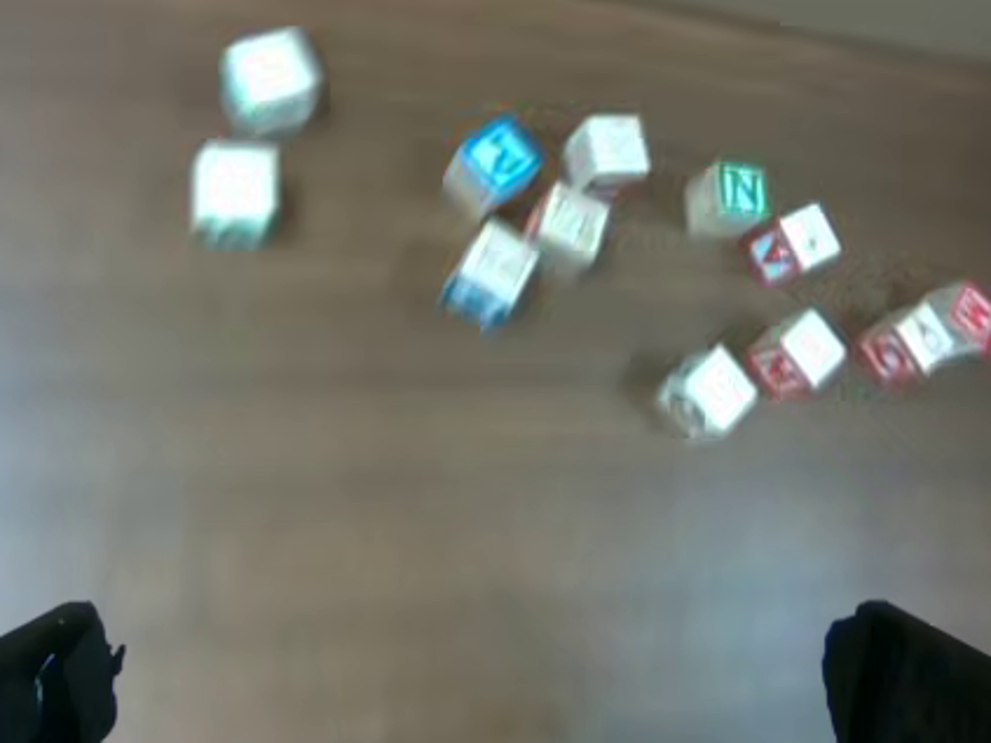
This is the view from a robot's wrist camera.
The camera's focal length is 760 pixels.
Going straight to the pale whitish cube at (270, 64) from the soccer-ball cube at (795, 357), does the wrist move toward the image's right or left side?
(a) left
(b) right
a
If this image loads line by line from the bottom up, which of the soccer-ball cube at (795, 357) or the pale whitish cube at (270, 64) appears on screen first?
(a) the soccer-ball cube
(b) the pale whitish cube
a
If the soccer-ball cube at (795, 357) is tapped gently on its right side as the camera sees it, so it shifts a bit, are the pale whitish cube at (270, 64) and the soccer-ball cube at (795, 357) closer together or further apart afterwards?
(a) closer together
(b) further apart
a
